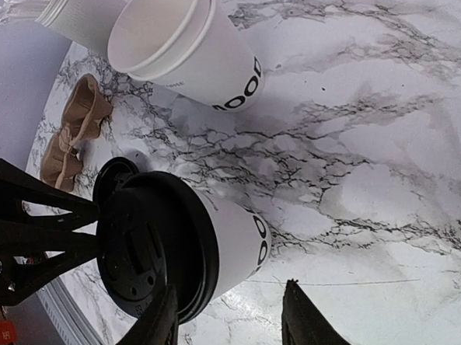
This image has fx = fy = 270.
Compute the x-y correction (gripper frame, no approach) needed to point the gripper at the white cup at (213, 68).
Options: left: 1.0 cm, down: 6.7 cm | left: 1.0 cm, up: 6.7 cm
left: 1.0 cm, up: 6.7 cm
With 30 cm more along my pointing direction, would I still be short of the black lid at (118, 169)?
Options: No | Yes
No
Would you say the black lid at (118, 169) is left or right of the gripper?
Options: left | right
left
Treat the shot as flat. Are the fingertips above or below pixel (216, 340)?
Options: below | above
above
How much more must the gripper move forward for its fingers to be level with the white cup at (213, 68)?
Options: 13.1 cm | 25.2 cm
13.1 cm
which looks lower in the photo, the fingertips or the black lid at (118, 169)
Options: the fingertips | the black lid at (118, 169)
the fingertips
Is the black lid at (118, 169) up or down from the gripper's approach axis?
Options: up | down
down
